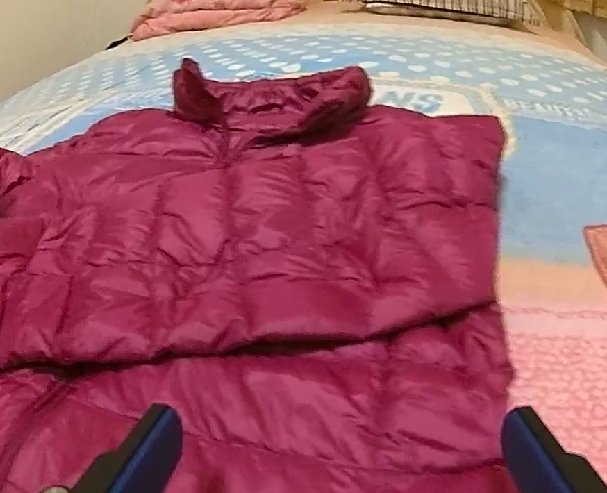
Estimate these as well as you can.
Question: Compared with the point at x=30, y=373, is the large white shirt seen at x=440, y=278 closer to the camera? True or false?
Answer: Not found.

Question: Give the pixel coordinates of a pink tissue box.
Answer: No pink tissue box in this image.

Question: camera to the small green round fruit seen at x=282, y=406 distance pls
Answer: Small green round fruit not visible.

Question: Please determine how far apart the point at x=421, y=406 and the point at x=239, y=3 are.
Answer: Approximately 138.1 centimeters.

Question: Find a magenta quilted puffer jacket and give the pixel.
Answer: x=239, y=250

